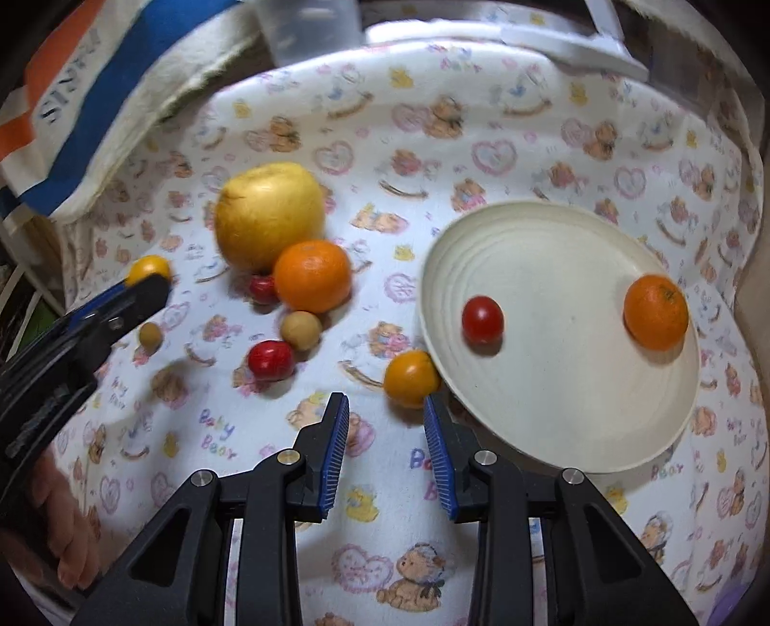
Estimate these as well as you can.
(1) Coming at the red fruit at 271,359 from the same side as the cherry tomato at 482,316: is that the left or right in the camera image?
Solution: right
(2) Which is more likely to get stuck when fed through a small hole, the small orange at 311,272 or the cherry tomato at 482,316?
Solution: the small orange
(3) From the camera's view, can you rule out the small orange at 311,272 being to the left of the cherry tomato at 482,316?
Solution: no
